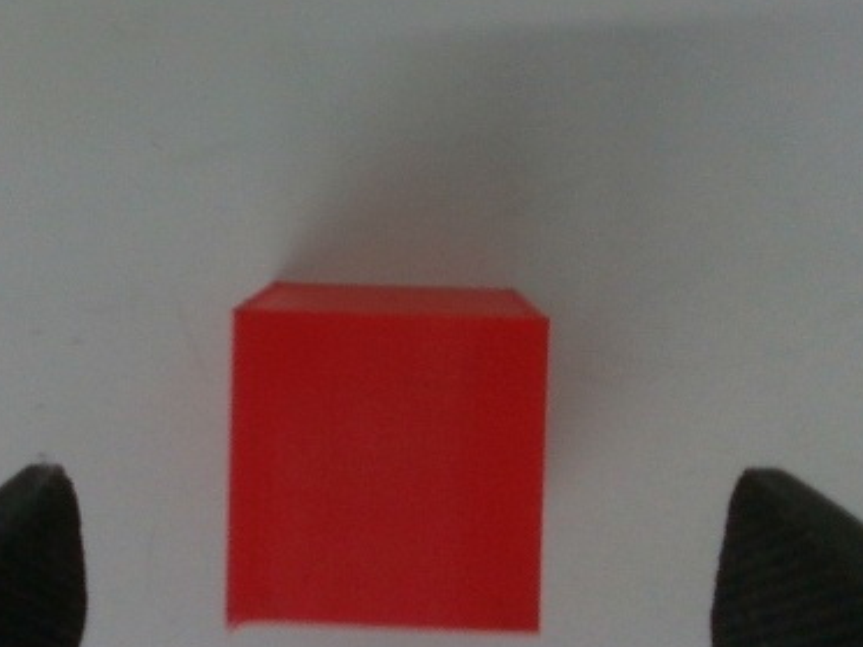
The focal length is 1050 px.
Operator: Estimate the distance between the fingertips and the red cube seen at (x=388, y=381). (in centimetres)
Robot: 5 cm
